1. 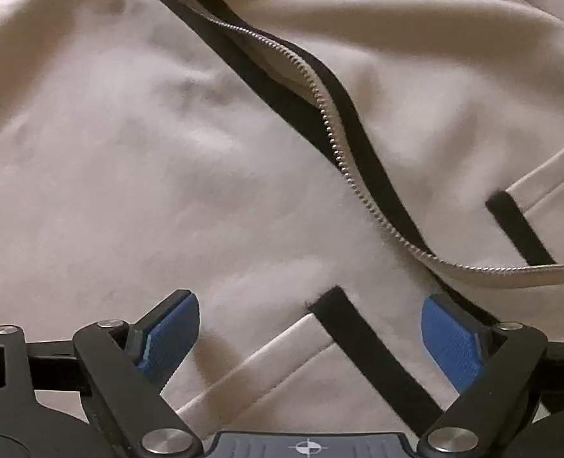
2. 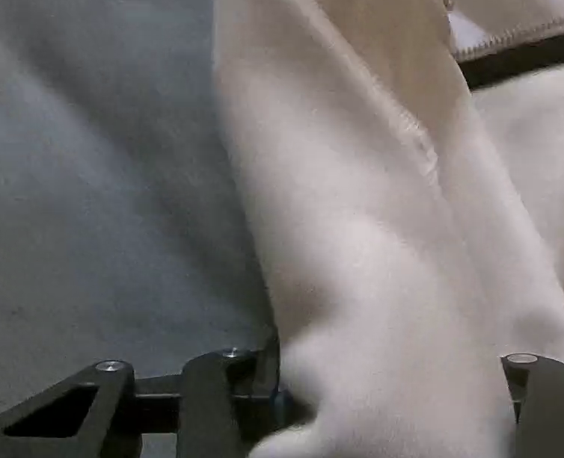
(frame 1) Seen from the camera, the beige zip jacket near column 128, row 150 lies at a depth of 19.3 cm.
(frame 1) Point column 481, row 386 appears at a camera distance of 7.8 cm.
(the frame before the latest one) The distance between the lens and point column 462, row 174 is 20.7 cm.
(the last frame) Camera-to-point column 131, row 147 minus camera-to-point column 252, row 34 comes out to 3.5 cm.
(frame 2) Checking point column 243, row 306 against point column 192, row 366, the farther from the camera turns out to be point column 243, row 306.
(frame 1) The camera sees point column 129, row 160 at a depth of 19.1 cm.
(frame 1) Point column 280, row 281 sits 17.9 cm from the camera.
